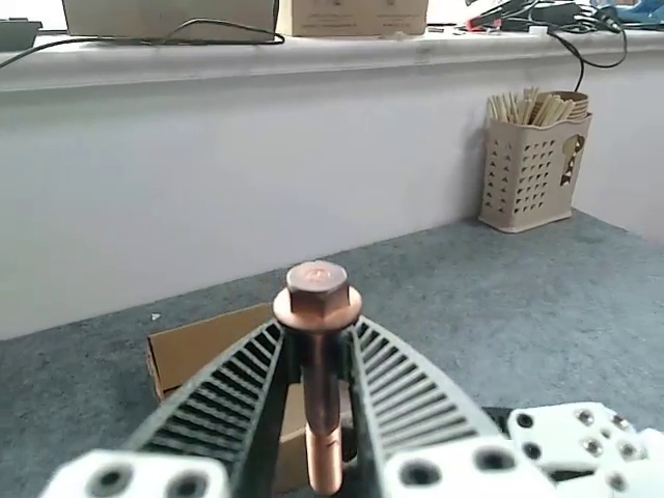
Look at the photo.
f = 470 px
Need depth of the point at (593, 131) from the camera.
77.9 centimetres.
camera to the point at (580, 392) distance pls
40.9 centimetres.
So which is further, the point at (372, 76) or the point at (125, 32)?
The point at (372, 76).
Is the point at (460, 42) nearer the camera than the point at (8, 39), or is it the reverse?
The point at (8, 39).
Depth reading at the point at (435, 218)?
70.4 centimetres.
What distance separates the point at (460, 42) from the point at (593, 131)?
35.1 centimetres.
